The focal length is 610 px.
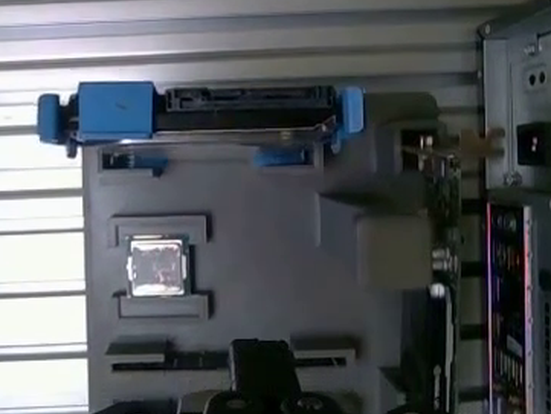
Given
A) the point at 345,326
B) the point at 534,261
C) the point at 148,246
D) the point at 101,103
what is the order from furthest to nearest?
the point at 345,326
the point at 148,246
the point at 534,261
the point at 101,103

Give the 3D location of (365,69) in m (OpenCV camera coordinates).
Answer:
(0.055, -0.085, 0.375)

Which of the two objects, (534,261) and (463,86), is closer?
(534,261)

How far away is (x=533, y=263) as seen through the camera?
0.331 m

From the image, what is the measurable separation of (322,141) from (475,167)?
172 millimetres

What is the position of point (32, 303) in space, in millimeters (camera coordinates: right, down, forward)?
(-150, 60, 364)

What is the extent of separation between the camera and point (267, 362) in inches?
5.89

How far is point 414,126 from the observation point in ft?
1.105

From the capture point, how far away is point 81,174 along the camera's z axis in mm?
360

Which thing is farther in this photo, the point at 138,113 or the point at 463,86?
the point at 463,86

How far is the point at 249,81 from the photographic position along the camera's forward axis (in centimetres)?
36.8

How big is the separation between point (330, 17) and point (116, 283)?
0.683 feet

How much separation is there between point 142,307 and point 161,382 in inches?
1.91

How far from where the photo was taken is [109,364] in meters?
0.342

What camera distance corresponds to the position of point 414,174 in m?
0.375

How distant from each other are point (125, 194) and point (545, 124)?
0.781 ft

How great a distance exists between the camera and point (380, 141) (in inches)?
14.26

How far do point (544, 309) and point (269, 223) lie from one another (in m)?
0.153

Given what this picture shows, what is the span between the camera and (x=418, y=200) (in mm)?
377

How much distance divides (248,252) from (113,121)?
176mm

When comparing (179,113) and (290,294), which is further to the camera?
(290,294)

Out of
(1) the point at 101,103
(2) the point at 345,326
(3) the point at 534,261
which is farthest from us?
(2) the point at 345,326

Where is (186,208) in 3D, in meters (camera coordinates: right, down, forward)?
(-0.054, 0.001, 0.362)
